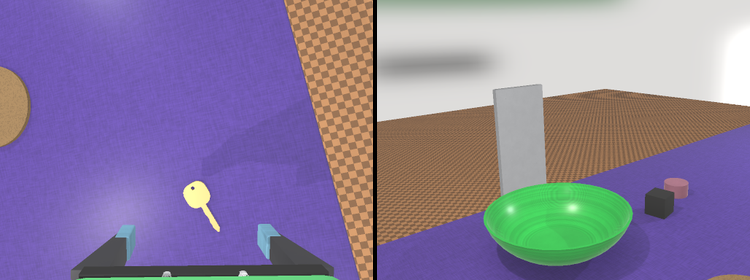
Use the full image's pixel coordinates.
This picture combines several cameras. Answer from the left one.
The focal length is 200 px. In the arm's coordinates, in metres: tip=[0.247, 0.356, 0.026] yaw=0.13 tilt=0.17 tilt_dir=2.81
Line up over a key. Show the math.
Key: at (199, 200)
Spot straight below the gripper: (202, 204)
Offset right in the picture ≈ -0.004 m
Offset up in the picture ≈ 0.003 m
Picture right, in the arm's axes = (cos(yaw), sin(yaw)) = (cos(0.13), sin(0.13)) = (0.992, 0.130)
Picture up, in the arm's axes = (-sin(yaw), cos(yaw)) = (-0.130, 0.992)
Move = offset right * picture right + offset up * picture up = -0.004 * (0.992, 0.130) + 0.003 * (-0.130, 0.992) = (-0.004, 0.002) m
Target = tip + move = (0.247, 0.356) + (-0.004, 0.002) = (0.243, 0.358) m
Distance to move = sqrt((-0.004)^2 + 0.002^2) = 0.004 m
Already lined up (within 0.02 m)? 0.004 < 0.02, so yes
